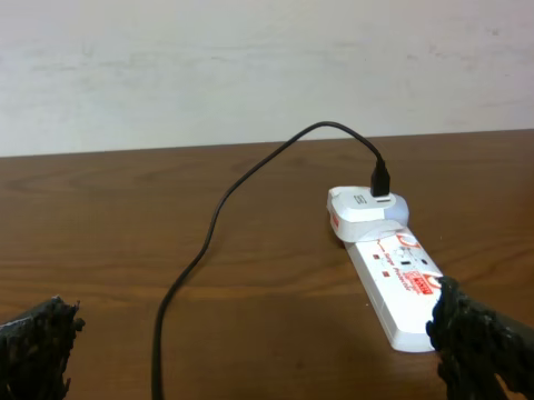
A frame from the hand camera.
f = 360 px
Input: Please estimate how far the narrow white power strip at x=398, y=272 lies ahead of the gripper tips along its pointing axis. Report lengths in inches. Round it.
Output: 7 inches
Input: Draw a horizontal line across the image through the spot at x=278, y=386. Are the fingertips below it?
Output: No
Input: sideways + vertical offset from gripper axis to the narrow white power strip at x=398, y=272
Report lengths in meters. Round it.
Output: Right: 0.13 meters, then down: 0.11 meters
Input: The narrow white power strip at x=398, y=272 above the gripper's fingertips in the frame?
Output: Yes
